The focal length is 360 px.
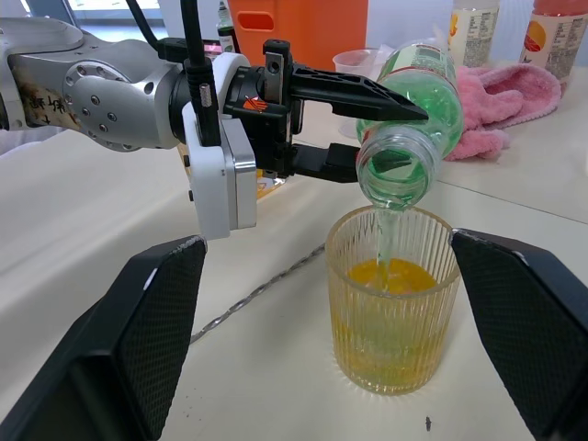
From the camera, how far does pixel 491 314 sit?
8.3cm

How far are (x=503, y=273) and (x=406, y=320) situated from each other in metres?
0.103

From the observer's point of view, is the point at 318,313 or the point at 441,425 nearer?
the point at 441,425

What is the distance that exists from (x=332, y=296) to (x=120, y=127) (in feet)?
0.501

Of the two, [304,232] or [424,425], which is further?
[304,232]

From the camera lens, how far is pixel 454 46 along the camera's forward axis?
51.9 centimetres

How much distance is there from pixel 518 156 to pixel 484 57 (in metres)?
0.216

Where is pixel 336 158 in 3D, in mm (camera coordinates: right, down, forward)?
(27, -37, 224)

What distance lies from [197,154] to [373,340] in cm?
12.6

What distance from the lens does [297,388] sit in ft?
0.742

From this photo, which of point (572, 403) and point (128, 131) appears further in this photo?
point (128, 131)

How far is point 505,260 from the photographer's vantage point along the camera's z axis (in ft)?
0.250

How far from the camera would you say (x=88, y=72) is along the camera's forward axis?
0.194m

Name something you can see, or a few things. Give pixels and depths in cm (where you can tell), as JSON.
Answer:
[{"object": "glass", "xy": [390, 313]}, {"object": "uncapped juice bottle", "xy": [413, 120], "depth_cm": 18.9}]

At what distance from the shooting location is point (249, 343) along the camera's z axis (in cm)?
25.4

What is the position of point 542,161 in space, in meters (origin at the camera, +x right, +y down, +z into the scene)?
(0.267, -0.061, 0.381)

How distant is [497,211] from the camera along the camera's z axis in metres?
0.329

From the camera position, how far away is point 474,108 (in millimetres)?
409
